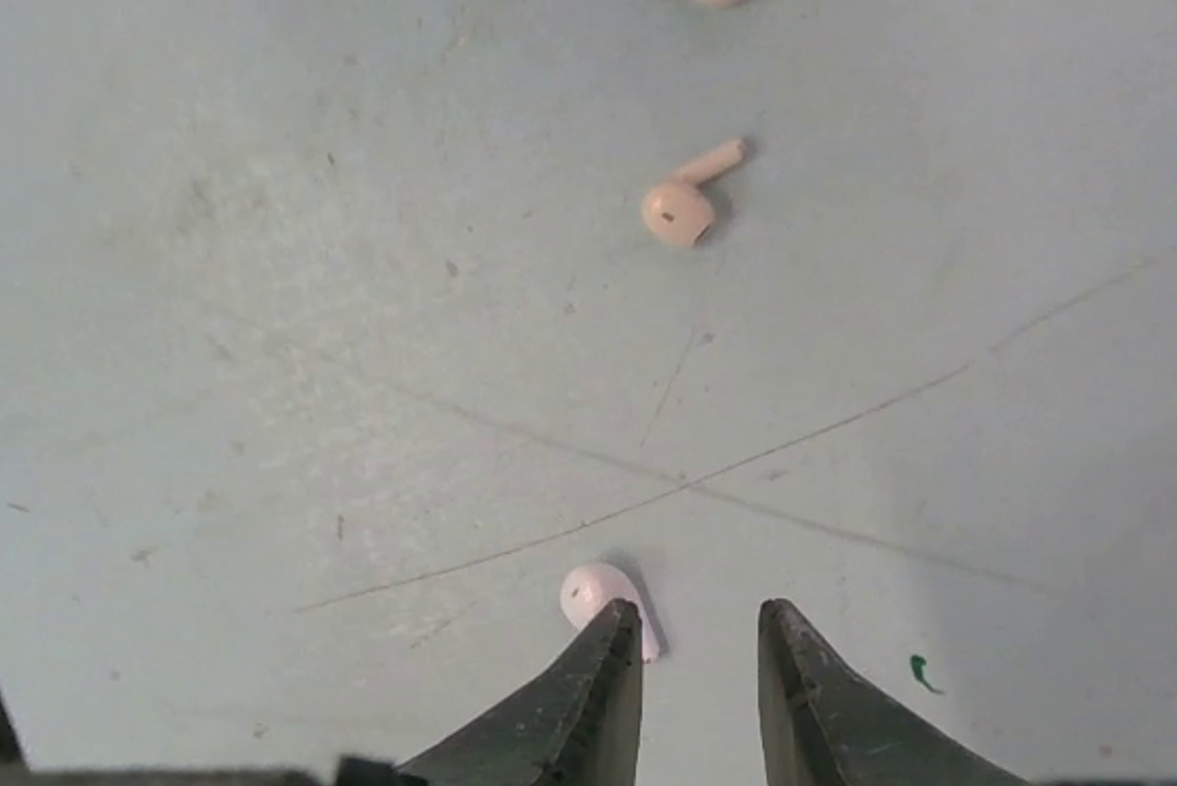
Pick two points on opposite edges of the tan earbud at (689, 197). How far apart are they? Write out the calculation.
Real size ≈ 3.2 cm
Opposite edges: (654, 233), (744, 144)
Size in pixels = sqrt((744 - 654)^2 + (233 - 144)^2) = 127 px
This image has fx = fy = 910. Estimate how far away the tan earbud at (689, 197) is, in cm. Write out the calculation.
Distance from the camera = focal length * real size / size in pixels = 910 * 3.2 / 127 = 22.9 cm
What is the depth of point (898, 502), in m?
0.234
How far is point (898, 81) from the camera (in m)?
0.226
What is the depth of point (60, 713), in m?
0.257
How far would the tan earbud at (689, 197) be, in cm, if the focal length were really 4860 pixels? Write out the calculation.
Distance from the camera = focal length * real size / size in pixels = 4860 * 3.2 / 127 = 122.5 cm
